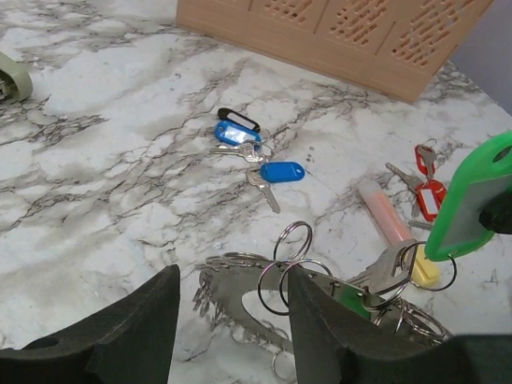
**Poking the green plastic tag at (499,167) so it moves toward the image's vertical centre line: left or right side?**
Right.

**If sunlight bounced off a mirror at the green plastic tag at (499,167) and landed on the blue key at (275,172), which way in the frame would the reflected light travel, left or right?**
Left.

